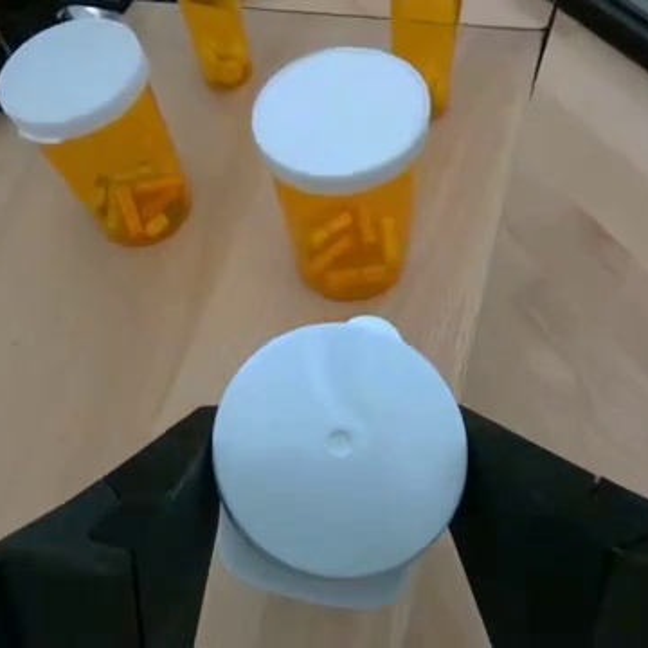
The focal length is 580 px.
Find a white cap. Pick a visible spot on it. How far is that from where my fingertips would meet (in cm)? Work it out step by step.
Where the fingertips would meet: pixel (324, 426), depth ≈ 10.9 cm
White cap: pixel (341, 119), depth ≈ 14.3 cm
Ahead = object depth - fingertip depth = 14.3 - 10.9 = 3.4 cm
Right of the fingertips ≈ 0.7 cm
Down from the fingertips ≈ -7.0 cm
Straight-line distance = √(ahead² + right² + down²) = √(3.4² + 0.7² + (-7.0)²) = 7.8 cm
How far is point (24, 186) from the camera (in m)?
0.24
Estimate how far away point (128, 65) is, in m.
0.17
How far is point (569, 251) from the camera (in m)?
0.35
